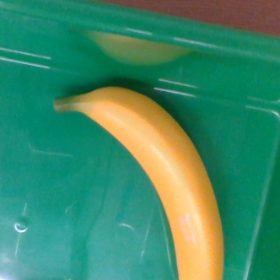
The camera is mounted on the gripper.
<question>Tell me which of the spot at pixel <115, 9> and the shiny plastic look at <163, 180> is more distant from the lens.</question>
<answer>the shiny plastic look at <163, 180></answer>
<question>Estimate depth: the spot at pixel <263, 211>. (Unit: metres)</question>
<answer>0.392 metres</answer>
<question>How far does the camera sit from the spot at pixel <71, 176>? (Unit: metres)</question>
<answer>0.369 metres</answer>
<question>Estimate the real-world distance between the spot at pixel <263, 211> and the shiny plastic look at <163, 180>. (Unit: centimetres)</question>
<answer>9.4 centimetres</answer>
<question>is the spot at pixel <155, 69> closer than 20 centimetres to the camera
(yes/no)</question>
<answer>no</answer>
